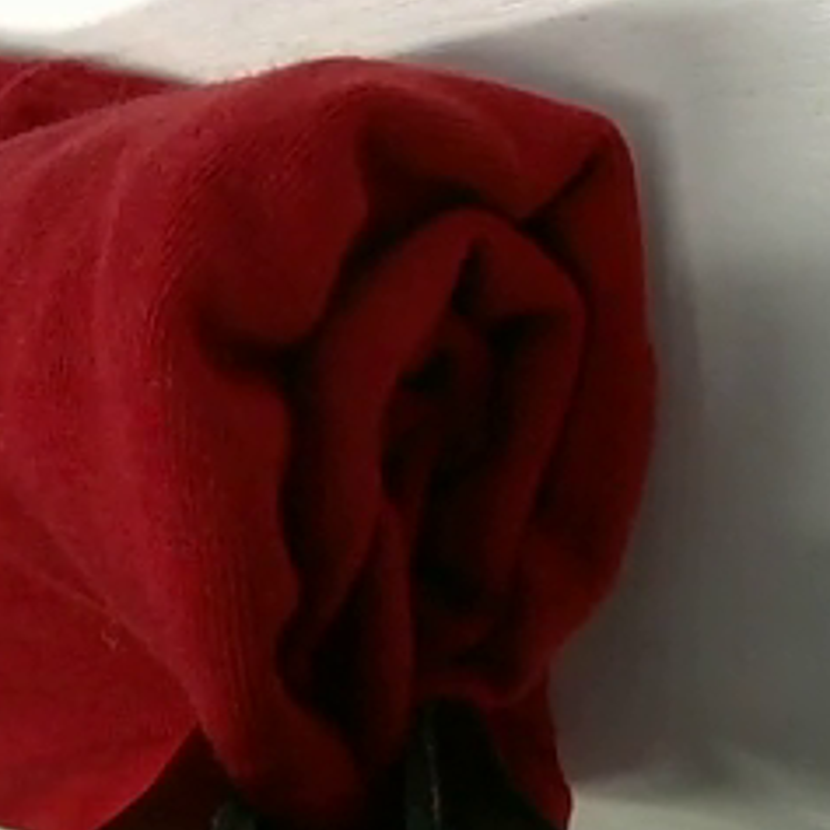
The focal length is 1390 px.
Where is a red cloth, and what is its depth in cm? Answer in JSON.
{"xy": [71, 439], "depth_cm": 11.5}
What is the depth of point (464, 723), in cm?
12.4
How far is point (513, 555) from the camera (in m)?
0.130
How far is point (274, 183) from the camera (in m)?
0.107
